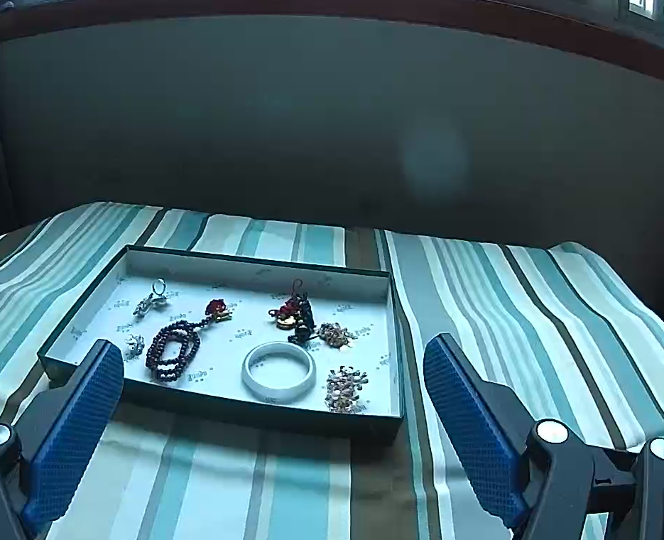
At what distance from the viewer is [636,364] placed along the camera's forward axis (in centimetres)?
42.6

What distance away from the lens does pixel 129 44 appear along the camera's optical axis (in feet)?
2.404

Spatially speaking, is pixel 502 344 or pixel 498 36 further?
pixel 498 36

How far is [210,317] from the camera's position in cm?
44.9

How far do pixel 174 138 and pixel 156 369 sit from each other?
625 mm

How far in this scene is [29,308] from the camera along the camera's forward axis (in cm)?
42.6

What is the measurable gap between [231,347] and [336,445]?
151 millimetres

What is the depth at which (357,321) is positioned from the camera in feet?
1.558

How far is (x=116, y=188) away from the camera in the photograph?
0.911 metres

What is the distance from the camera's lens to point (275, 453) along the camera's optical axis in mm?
327

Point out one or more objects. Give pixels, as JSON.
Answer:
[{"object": "dark bead strand", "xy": [170, 354]}, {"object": "white bangle", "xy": [278, 370]}]

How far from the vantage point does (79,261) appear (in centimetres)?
54.7

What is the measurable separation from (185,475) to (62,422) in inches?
10.21

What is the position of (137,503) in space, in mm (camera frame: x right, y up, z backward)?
(-137, -177, -268)

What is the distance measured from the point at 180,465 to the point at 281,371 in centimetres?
13.5

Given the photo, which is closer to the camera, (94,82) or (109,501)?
(109,501)

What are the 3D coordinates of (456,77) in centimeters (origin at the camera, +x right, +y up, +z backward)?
(25.0, 36.5, -76.6)

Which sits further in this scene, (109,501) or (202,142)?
(202,142)
